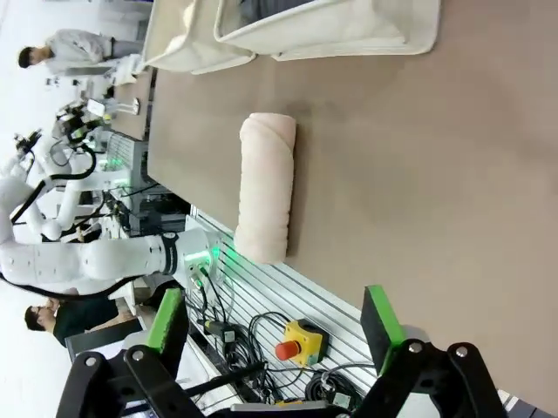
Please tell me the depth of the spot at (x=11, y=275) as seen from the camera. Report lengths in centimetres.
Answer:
It's about 58.4 centimetres away.
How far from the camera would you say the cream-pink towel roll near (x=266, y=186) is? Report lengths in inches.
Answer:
Approximately 16.9 inches.
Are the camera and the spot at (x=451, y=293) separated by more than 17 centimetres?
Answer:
yes
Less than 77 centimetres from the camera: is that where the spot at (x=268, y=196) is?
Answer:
yes
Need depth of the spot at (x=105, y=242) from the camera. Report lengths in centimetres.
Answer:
Estimated at 76.4 centimetres.
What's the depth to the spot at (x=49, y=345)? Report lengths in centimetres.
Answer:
253.3 centimetres or so.
